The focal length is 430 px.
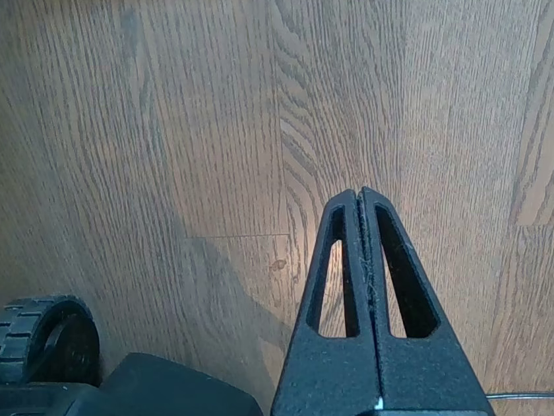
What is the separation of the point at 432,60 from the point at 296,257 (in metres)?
0.26

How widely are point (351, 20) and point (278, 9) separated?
0.07 meters

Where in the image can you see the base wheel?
(35,341)

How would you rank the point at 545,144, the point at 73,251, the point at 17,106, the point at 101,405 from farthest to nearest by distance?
the point at 73,251
the point at 17,106
the point at 545,144
the point at 101,405

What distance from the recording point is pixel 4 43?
440 millimetres

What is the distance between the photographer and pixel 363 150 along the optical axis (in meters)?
0.44

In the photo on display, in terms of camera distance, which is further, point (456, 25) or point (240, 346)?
point (240, 346)

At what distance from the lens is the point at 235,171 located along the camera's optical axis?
463 millimetres

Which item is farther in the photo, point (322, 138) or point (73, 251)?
point (73, 251)

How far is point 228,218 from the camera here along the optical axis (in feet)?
1.59

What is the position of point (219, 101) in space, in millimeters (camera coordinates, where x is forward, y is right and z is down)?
(437, -56, -106)

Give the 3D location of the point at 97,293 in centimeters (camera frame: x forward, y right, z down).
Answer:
(54.4, -21.9, 10.5)

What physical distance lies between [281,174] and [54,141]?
0.787ft

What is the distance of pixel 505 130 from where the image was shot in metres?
0.41

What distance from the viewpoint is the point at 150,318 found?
0.55 meters

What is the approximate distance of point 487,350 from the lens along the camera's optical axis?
0.51 metres

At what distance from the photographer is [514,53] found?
1.263 feet

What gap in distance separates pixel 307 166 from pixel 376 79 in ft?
0.37
